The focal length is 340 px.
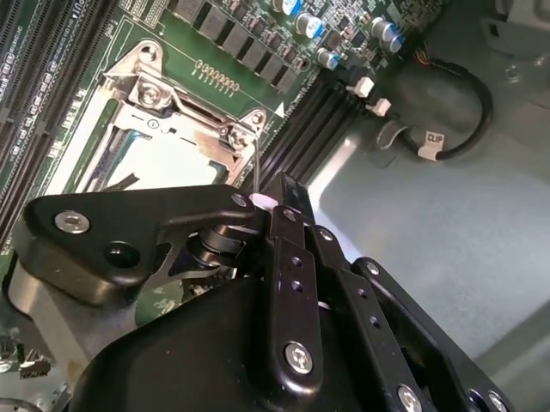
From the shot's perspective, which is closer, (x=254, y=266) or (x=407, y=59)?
(x=254, y=266)

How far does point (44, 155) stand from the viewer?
12.3cm

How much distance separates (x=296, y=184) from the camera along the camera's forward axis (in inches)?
6.04

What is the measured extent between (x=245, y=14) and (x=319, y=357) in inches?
4.80

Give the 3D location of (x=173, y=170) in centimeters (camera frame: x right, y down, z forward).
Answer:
(-4.4, -1.5, 14.7)

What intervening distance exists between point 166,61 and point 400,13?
0.115 meters

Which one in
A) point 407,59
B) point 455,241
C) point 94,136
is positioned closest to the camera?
point 94,136

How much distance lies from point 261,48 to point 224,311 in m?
0.105

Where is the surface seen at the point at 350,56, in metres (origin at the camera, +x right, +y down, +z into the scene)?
(0.036, -0.071, 0.161)

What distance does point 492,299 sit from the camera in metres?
0.141

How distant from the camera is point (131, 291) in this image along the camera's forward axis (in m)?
0.067

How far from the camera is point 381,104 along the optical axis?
6.70 inches

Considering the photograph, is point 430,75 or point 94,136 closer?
point 94,136

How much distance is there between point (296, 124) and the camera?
169mm

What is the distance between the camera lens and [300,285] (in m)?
0.084

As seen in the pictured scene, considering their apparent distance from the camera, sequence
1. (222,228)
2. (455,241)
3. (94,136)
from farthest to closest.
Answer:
1. (455,241)
2. (94,136)
3. (222,228)

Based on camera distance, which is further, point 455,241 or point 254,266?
point 455,241

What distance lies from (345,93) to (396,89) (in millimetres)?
45

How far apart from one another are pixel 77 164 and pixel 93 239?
7.8 cm

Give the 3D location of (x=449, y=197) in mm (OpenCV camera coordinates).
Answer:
(83, -4, 161)

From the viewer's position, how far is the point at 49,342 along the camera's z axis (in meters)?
0.065

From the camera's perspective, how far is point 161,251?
0.294ft

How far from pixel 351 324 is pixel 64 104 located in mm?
117
